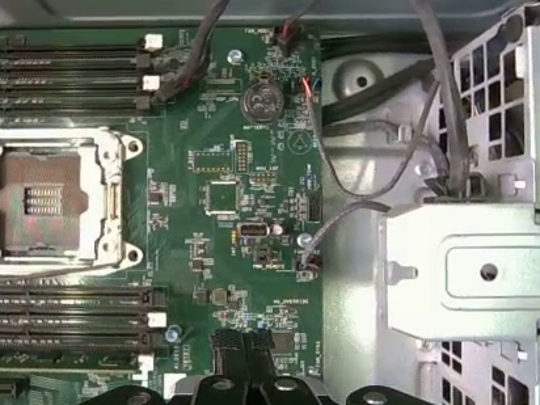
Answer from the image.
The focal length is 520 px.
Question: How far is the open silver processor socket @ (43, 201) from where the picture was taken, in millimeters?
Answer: ~257 millimeters

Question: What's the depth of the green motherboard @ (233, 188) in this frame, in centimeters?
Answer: ~26.6 centimeters

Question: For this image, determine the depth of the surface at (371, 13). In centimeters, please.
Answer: ~26.5 centimeters

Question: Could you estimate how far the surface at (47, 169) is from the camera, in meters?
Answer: ~0.256 meters

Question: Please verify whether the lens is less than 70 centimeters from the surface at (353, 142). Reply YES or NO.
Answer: YES

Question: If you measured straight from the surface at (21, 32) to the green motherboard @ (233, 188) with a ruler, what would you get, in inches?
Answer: ~5.5 inches

